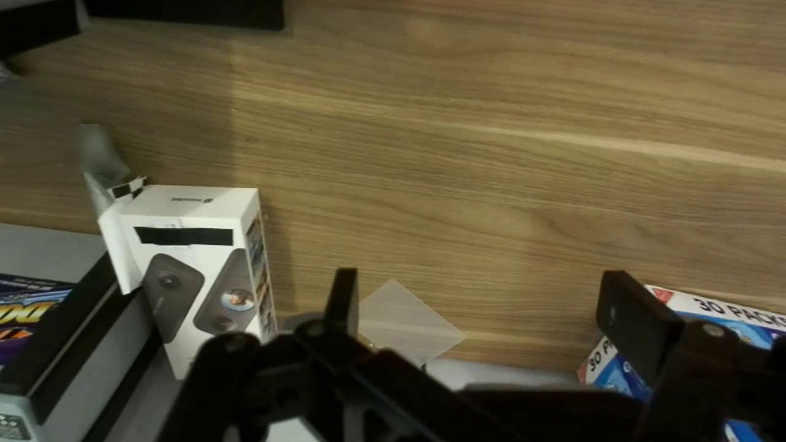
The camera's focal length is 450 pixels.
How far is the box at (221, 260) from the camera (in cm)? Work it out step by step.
True size ~ 12.9 cm
Opposite edges: (143, 290), (264, 244)
Apparent size = sqrt((264 - 143)**2 + (290 - 244)**2) = 129 px
Depth = focal length * true size / apparent size = 450 * 12.9 / 129 = 45.0 cm
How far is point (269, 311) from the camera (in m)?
0.524
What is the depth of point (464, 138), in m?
0.424
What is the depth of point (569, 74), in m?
0.388
